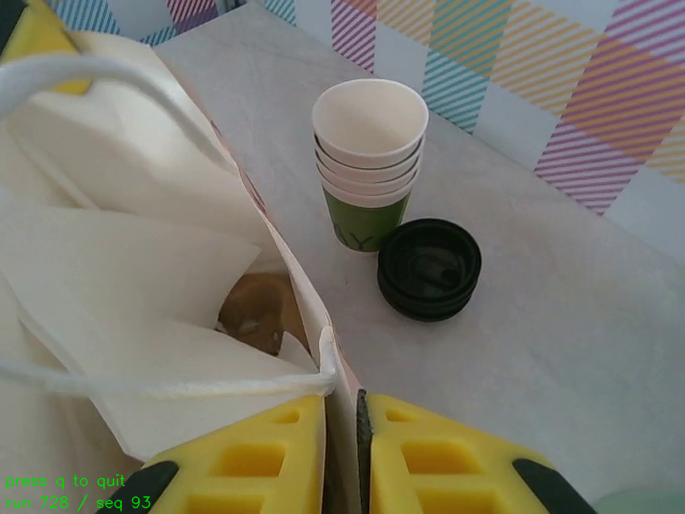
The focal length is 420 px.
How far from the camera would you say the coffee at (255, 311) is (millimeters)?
about 359mm

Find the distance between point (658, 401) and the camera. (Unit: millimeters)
about 349mm

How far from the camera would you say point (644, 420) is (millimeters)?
about 341mm

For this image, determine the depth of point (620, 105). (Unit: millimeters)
about 370mm

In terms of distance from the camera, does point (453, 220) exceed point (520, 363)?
yes

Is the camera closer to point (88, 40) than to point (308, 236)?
yes

